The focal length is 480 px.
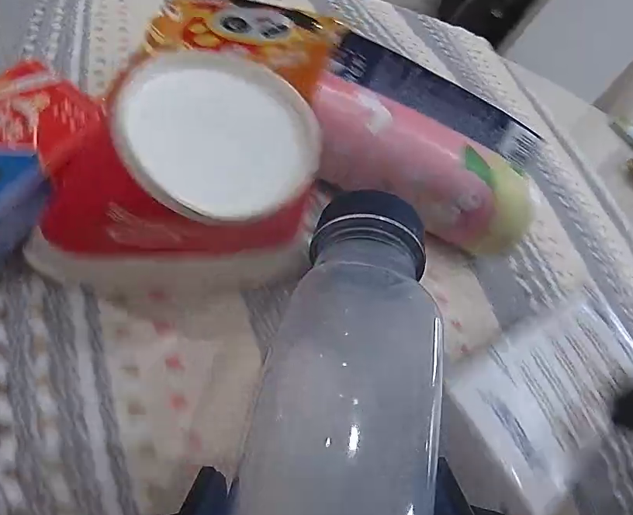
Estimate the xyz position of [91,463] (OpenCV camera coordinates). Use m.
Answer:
(-0.061, 0.052, 0.109)

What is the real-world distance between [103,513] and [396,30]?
42.5 centimetres

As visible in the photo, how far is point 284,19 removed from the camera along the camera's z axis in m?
0.188

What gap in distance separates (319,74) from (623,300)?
26.1cm

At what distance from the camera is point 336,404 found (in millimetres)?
103

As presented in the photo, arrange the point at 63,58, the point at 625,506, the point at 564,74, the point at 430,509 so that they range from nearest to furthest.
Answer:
the point at 430,509
the point at 625,506
the point at 63,58
the point at 564,74

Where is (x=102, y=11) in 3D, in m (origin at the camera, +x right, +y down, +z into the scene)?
(-0.130, -0.160, 0.249)

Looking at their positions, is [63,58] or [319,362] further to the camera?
[63,58]

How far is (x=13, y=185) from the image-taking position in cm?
11.6

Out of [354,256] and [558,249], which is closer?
[354,256]

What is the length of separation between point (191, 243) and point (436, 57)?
34.6 cm

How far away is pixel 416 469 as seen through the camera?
9.5 centimetres

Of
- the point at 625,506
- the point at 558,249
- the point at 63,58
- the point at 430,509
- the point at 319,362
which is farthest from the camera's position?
the point at 558,249

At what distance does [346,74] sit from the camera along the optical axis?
235 millimetres

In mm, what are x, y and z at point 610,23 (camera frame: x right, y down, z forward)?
(1175, -1043, 1539)

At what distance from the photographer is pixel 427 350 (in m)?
0.121

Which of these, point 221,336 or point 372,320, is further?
point 221,336

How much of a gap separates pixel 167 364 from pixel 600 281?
285 millimetres

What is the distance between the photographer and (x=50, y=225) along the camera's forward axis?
0.433ft

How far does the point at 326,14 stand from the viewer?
0.358 meters

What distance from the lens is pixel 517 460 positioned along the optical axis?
130mm

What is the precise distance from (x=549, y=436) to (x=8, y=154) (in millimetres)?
195

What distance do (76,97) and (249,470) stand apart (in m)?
0.124
